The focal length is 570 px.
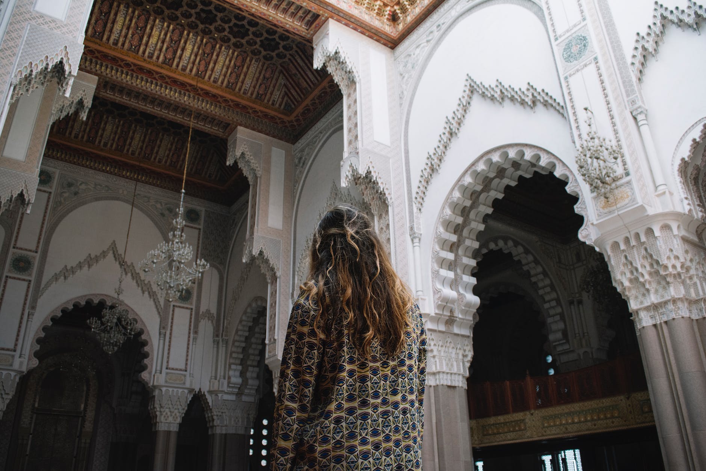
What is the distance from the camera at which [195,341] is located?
33.5ft

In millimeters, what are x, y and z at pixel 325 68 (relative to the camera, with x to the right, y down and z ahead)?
(-390, -2359, 7988)

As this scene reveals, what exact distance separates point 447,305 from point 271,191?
3.93 m

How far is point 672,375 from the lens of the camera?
3.85 metres

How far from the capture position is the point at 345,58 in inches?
274

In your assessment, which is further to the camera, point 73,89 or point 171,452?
point 171,452

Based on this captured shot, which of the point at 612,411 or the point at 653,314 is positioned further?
the point at 612,411

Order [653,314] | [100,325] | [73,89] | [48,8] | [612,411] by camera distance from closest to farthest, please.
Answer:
[653,314] < [48,8] < [612,411] < [73,89] < [100,325]

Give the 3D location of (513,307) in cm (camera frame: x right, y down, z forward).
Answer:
(343, 154, 1212)

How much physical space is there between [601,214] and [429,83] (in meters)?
3.05

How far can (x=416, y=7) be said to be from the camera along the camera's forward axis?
7.23 meters

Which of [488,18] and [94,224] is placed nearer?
[488,18]

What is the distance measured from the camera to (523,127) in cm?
544

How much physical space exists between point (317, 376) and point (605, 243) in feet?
12.3

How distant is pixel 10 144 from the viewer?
6.46 m

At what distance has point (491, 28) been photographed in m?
6.06

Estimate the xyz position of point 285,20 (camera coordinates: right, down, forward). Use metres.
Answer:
(-0.85, -2.72, 7.14)

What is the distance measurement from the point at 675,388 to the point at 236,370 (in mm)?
7952

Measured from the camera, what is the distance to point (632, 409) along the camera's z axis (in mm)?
5883

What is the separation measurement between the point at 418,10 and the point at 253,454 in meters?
9.62

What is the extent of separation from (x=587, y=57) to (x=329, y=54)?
3187 millimetres

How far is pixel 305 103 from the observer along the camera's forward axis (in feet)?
28.8

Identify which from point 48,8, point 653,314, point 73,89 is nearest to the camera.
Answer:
point 653,314
